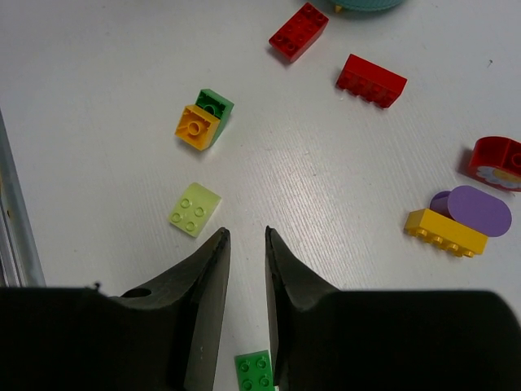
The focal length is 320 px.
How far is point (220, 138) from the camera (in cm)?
33.9
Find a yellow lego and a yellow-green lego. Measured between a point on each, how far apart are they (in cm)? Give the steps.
Yellow lego: pixel (454, 238), depth ~ 29.5 cm
Yellow-green lego: pixel (198, 203), depth ~ 30.8 cm
Difference in the image plane ~ 24.3 cm
Depth difference = 30.8 - 29.5 = 1.3 cm
Total distance = sqrt(difference in the image plane**2 + depth difference**2) = sqrt(24.3**2 + 1.3**2) = 24.3 cm
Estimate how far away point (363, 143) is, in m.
0.34
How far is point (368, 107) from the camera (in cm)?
34.7
